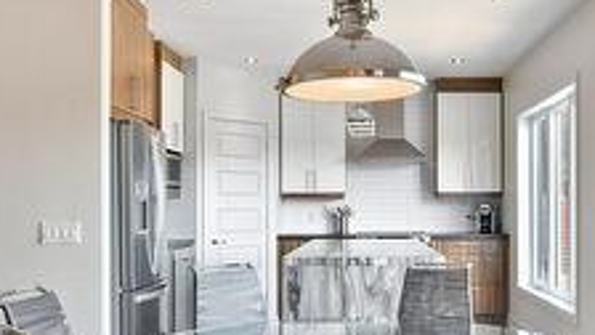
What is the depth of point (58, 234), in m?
3.920
